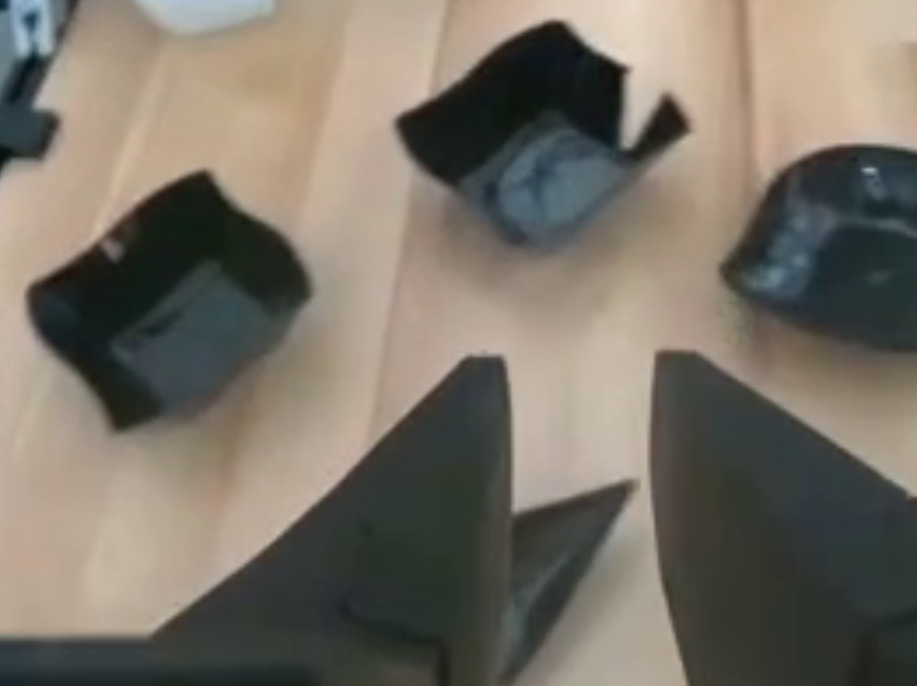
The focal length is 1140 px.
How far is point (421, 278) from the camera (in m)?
0.437
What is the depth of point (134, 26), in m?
0.559
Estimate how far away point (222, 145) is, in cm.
49.9
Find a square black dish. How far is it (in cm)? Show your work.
Pixel: (162, 309)
Edges: (82, 373), (271, 227)
Apparent size = √((271 − 82)² + (373 − 227)²) = 239 px
Real size ≈ 8.3 cm
Depth = focal length × real size / apparent size = 1140 × 8.3 / 239 = 39.6 cm
